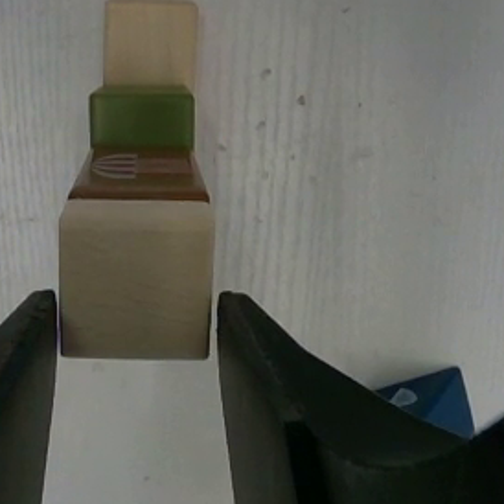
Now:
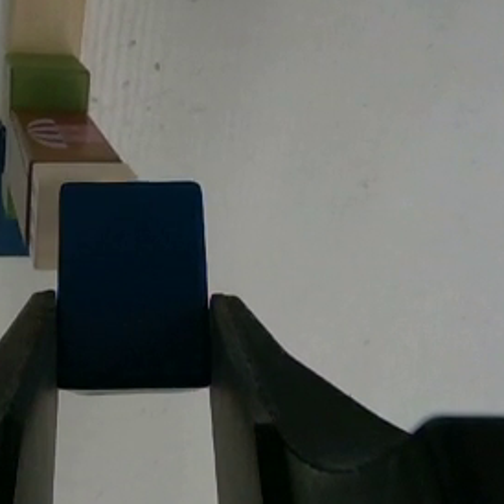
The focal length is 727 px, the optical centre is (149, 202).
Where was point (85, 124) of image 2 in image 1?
[179, 159]
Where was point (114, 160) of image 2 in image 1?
[199, 198]
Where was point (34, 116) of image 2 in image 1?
[114, 152]
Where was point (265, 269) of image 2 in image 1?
[472, 375]
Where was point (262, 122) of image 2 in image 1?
[452, 170]
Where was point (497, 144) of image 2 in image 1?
out of view
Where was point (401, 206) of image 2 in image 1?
out of view
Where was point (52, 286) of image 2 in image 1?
on the gripper
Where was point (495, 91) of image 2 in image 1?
out of view
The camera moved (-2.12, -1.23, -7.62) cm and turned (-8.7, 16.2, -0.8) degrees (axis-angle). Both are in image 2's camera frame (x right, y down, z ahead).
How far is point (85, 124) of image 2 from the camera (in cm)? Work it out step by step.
In image 1: (179, 159)
Lens distortion: small
With the camera's turn undone = (179, 159) rotated by (8.7, -16.2, 0.8) degrees = (-31, 42)
Disparity in x = -31 - 85 = -116 px
Pixels from centre = -31 - 149 = -180 px
Depth = (focal length · move right - pixels from centre · move ahead) / disparity = (727 · (-2.12) - (-180) · (-7.62)) / (-116) = (-1541.24 - 1371.6) / (-116) = -2912.84 / (-116) = 25.1 cm
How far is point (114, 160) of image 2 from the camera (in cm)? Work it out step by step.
In image 1: (199, 198)
Lens distortion: small
With the camera's turn undone = (199, 198) rotated by (8.7, -16.2, 0.8) degrees = (-9, 84)
Disparity in x = -9 - 114 = -123 px
Pixels from centre = -9 - 149 = -158 px
Depth = (focal length · move right - pixels from centre · move ahead) / disparity = (727 · (-2.12) - (-158) · (-7.62)) / (-123) = (-1541.24 - 1203.96) / (-123) = -2745.2 / (-123) = 22.3 cm
